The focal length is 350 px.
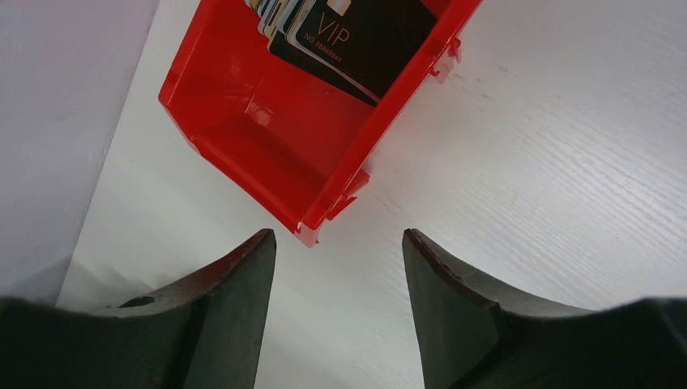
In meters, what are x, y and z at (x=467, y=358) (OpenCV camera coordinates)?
(0.027, 0.035, 0.074)

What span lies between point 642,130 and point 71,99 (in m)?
0.38

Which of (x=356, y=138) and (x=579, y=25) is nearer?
(x=356, y=138)

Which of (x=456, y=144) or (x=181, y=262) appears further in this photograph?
(x=181, y=262)

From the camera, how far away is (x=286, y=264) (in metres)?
0.30

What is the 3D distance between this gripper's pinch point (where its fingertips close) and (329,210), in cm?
4.4

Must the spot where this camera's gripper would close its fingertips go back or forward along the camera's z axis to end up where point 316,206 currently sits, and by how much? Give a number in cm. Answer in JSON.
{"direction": "forward", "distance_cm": 4.5}

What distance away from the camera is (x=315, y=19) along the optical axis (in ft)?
0.58

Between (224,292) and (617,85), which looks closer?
(224,292)

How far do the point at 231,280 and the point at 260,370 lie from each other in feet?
0.93

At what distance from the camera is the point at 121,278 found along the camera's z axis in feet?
1.19

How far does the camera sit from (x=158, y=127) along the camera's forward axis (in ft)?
1.01

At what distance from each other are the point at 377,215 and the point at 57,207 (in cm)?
28.1

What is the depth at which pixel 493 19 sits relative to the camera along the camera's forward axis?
0.697ft

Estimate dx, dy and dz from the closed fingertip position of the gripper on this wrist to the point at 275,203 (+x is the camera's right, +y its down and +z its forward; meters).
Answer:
(-0.043, -0.011, 0.084)

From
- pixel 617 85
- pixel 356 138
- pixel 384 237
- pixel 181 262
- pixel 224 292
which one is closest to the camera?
pixel 224 292

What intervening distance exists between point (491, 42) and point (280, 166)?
0.533 ft

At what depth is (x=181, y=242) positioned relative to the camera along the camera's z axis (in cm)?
32.7

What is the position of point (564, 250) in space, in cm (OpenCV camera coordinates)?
(14.4, 3.5, 22.5)

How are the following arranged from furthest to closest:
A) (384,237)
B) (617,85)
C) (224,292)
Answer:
(384,237) → (617,85) → (224,292)

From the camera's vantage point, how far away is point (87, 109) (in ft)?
0.91

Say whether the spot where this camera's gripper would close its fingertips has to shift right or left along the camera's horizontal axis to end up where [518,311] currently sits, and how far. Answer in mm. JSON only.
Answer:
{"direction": "right", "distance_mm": 34}

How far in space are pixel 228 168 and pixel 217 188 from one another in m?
0.07

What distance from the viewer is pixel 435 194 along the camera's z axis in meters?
0.24

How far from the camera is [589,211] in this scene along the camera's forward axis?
0.22 metres

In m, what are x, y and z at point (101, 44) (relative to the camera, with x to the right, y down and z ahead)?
(-0.175, -0.110, 0.253)

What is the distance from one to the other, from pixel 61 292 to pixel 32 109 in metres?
0.26
